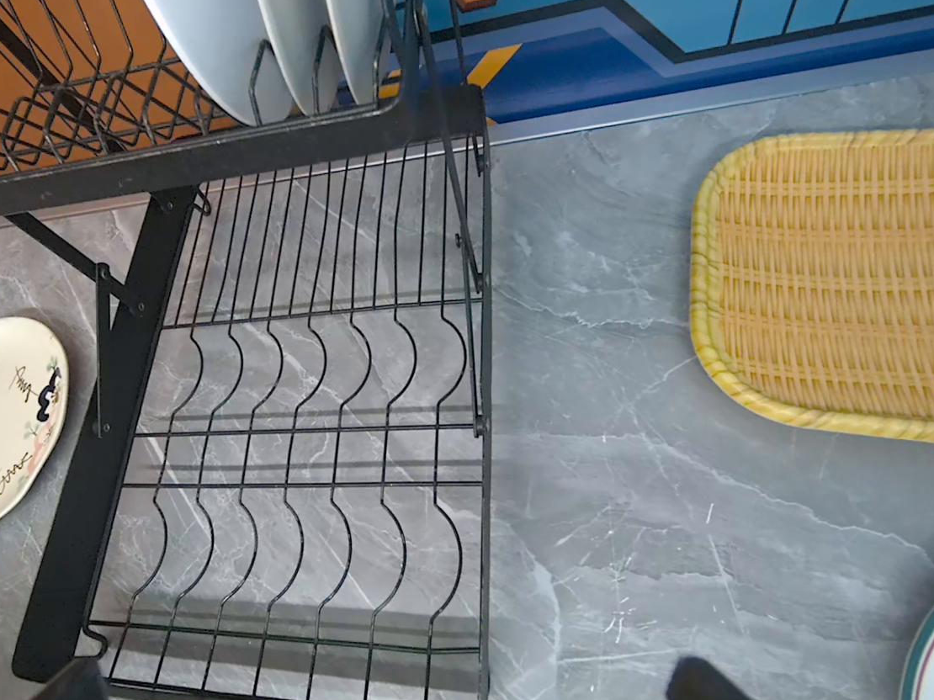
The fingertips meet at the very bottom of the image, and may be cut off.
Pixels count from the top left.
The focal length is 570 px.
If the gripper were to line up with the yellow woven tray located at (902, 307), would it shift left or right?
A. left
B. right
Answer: B
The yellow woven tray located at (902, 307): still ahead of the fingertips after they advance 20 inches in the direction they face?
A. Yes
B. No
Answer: B
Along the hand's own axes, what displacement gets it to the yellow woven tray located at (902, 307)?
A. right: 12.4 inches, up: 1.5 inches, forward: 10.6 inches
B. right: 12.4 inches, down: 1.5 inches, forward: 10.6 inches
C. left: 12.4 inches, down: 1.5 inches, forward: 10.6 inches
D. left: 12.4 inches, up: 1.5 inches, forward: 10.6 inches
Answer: B
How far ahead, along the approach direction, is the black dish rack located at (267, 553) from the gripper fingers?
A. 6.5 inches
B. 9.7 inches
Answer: B
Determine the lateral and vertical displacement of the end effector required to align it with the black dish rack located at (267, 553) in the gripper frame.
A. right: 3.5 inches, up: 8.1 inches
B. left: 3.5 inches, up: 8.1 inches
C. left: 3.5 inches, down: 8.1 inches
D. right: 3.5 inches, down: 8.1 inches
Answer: C
